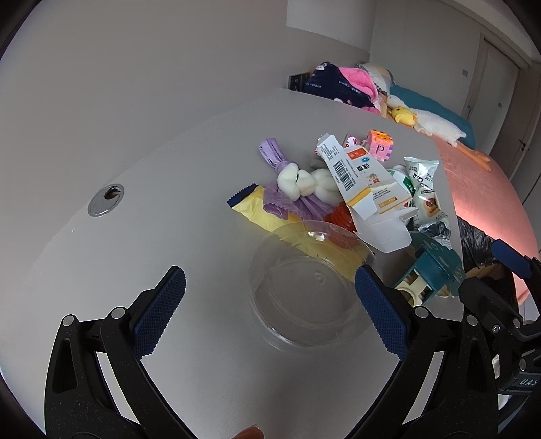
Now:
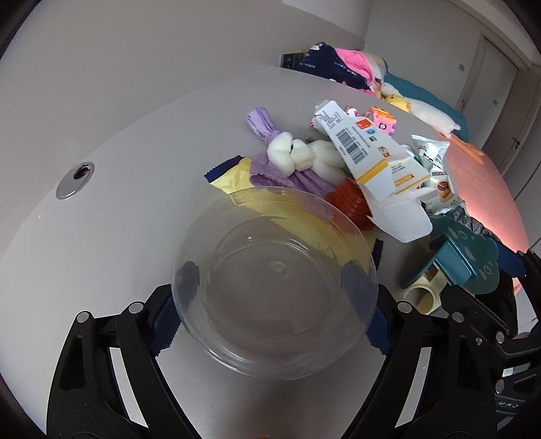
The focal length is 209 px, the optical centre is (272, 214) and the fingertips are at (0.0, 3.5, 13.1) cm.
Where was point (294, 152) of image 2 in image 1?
[299, 181]
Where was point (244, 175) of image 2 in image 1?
[259, 201]
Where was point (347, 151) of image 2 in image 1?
[340, 180]
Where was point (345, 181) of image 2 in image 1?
[339, 204]
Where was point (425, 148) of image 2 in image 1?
[416, 169]
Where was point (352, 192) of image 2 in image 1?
[344, 213]
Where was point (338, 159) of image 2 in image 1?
[335, 185]
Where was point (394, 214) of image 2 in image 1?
[377, 230]
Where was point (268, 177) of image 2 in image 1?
[277, 205]
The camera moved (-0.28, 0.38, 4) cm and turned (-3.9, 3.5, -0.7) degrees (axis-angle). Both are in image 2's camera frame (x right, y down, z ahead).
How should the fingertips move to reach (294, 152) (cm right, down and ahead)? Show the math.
Same point in image 1: (299, 181)
Lens distortion: too large to triangulate
Depth ≈ 17.2 cm
Right of the camera ≈ 1.9 cm
Down from the camera ≈ -5.3 cm
Offset = (right, down, depth) - fingertips = (1.9, -5.3, 17.2) - (0.0, 3.5, 13.1) = (1.9, -8.8, 4.1) cm
Is that point where the fingertips would close? no
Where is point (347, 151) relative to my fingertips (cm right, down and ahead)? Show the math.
Same point in image 1: (340, 180)
Lens distortion: small
With the camera's turn undone = (340, 180) rotated by (3.9, -3.5, 0.7) degrees = (327, 167)
Parallax in x = 327 - 347 = -20 px
Pixels from centre = 327 - 272 = 55 px
Depth = (focal length · move right - pixels from centre · move ahead) / parallax = (209 · (-0.28) - 55 · 4) / (-20) = (-58.52 - 220) / (-20) = -278.52 / (-20) = 13.9 cm
Right of the camera ≈ 5.4 cm
Down from the camera ≈ -4.6 cm
Offset = (right, down, depth) - fingertips = (5.4, -4.6, 13.9) - (0.0, 3.5, 13.1) = (5.4, -8.1, 0.8) cm
Is that point where the fingertips would close? no
